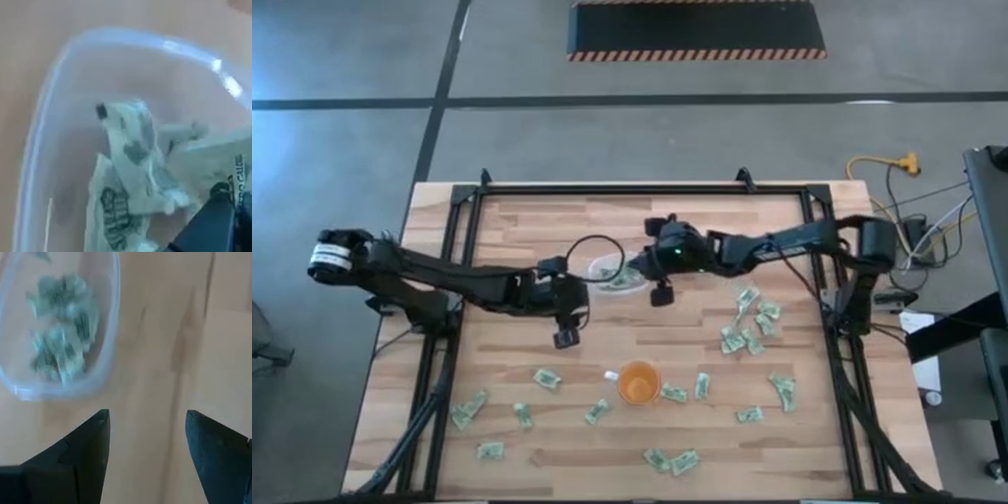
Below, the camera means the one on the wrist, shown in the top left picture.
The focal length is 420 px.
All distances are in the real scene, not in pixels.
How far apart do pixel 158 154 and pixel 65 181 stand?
41mm

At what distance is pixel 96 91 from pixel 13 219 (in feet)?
0.240

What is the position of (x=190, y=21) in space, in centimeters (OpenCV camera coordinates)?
(4.1, -6.5, 26.2)

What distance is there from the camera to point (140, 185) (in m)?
0.177

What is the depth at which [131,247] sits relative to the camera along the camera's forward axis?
0.551ft

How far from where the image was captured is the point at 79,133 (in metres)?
0.201

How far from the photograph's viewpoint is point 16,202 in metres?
0.179

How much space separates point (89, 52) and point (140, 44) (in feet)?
0.071

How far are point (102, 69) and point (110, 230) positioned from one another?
67 mm

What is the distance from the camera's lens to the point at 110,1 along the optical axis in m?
0.250

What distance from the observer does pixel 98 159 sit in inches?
7.16

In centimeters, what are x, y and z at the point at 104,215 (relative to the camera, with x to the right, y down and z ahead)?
(-0.8, 3.6, 17.2)

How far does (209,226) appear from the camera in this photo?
8.1cm

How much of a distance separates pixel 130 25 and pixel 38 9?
49 mm

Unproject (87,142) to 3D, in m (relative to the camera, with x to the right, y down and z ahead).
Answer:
(-0.017, 0.008, 0.200)

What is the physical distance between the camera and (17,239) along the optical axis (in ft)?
0.557

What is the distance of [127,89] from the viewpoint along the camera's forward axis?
0.660 ft
